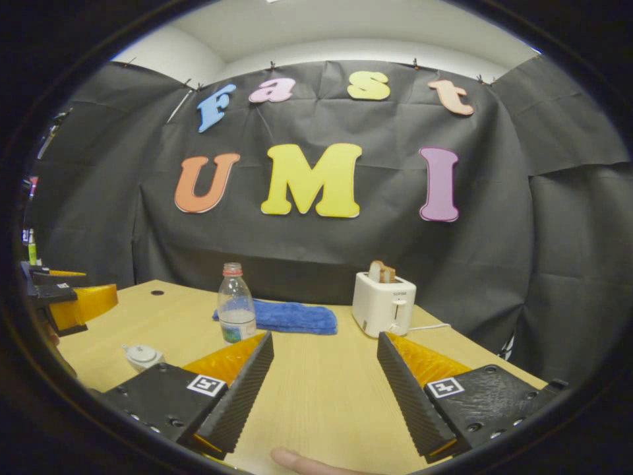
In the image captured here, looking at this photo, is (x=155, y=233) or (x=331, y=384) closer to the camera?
(x=331, y=384)

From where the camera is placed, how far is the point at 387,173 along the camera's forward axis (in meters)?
0.668

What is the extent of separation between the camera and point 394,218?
0.652m

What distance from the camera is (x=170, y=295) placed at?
0.643m

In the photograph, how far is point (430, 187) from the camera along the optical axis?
23.43 inches

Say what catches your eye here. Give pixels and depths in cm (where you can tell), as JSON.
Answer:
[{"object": "towel", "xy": [291, 316], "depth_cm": 55.4}, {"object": "water bottle", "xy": [236, 313]}, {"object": "teapot", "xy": [142, 356]}, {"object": "toaster", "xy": [383, 305], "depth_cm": 45.7}]

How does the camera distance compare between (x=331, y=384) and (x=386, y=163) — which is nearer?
(x=331, y=384)

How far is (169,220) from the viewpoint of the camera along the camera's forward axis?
84.3cm

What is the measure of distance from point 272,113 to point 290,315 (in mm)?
920

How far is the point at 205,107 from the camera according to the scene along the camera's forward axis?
920 millimetres

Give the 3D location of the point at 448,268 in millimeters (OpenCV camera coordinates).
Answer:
(446, 116, 606)

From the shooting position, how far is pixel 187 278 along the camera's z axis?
83.1 centimetres

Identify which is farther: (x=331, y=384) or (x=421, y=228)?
(x=421, y=228)

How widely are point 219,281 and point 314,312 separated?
17.60 inches

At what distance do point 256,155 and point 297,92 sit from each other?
42.1 cm

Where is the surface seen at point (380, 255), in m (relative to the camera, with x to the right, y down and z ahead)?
(0.213, 0.068, 0.676)

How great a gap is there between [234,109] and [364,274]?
1.097m

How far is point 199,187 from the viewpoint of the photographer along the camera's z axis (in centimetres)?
83.5
